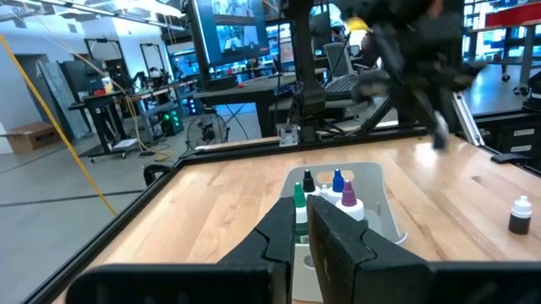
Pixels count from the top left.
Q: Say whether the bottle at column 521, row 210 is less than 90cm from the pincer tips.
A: Yes.
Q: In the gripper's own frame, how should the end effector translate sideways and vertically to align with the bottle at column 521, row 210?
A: 29.5cm right; 12.3cm down.
